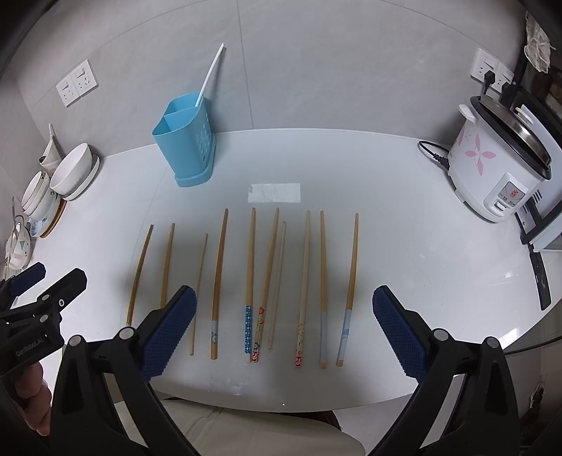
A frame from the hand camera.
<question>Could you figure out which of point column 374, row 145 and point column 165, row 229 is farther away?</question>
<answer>Point column 374, row 145.</answer>
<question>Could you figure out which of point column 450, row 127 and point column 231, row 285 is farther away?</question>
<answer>Point column 450, row 127.</answer>
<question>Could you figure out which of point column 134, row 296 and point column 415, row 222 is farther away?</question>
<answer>Point column 415, row 222.</answer>
